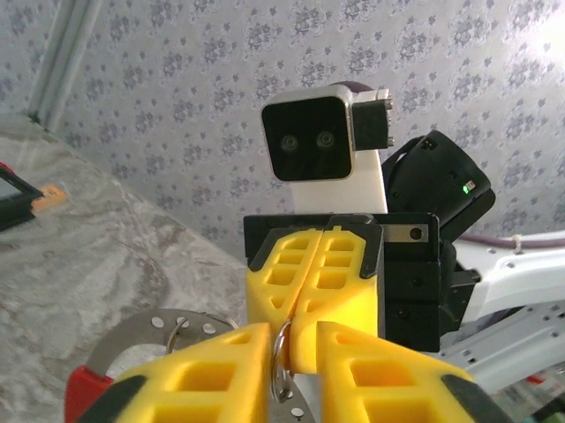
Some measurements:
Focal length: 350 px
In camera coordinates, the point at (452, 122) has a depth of 609 mm.
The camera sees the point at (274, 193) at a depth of 703 mm.
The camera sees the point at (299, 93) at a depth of 168 mm.
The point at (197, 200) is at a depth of 734 mm.
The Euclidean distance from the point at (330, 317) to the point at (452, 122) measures 603 mm.
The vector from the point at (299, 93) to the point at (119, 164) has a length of 675 mm.
